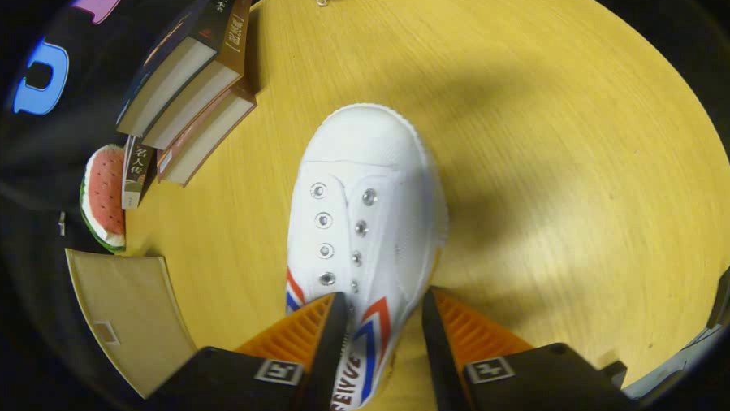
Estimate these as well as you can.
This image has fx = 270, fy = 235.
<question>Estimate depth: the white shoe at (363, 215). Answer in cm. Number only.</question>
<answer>12.6</answer>
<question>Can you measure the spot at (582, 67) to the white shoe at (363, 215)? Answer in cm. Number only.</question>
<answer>20.1</answer>
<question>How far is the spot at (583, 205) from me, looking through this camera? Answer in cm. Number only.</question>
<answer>12.1</answer>
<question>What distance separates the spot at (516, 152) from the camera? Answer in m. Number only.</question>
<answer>0.143</answer>
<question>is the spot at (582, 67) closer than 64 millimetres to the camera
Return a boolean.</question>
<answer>False</answer>
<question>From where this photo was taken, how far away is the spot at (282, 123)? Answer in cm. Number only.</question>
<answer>23.2</answer>
